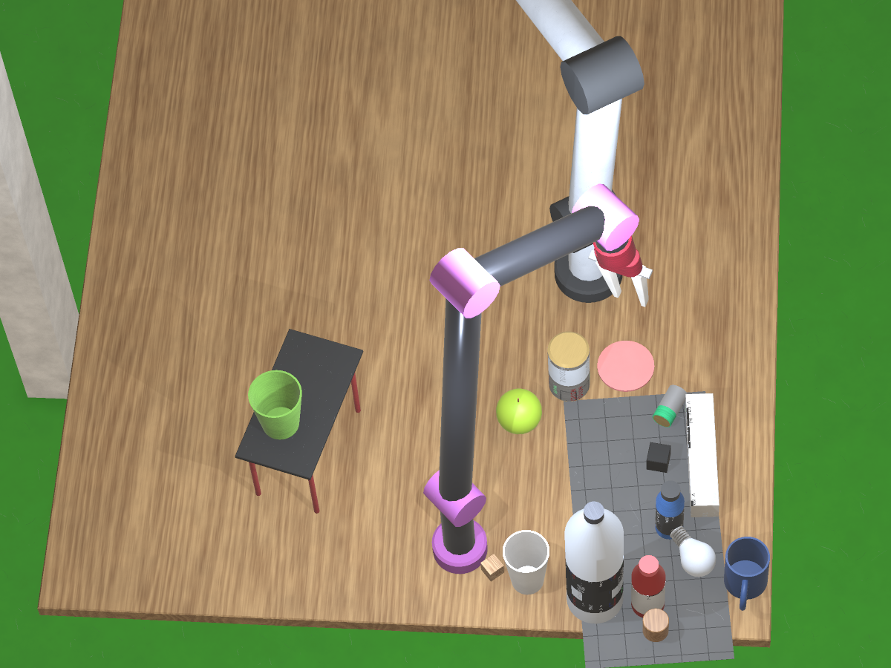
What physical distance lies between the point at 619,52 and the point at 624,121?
770 mm

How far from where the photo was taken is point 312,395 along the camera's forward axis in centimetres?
494.5

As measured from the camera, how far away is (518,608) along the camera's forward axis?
493.9 centimetres

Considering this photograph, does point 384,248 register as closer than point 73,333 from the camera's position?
Yes

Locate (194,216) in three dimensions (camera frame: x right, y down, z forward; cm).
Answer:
(-41.9, -19.7, 531.3)

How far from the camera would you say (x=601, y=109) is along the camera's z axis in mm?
4657

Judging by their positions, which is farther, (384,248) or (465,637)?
(465,637)

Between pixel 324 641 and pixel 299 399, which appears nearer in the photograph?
pixel 299 399

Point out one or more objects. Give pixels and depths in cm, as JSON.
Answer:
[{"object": "cube", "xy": [492, 567], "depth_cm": 494.7}, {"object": "bottle", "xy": [594, 564], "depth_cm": 473.0}]

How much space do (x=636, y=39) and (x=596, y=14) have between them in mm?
87

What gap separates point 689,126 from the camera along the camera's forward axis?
5.354 m

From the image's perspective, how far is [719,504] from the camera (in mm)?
4963

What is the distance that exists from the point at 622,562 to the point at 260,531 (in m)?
0.604

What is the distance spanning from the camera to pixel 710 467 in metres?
4.994

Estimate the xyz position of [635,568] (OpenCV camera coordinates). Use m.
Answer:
(0.290, 0.357, 4.841)

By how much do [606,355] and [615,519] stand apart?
47.6 centimetres

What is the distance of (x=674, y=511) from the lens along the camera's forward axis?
16.080ft

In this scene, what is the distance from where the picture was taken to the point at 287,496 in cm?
505.2
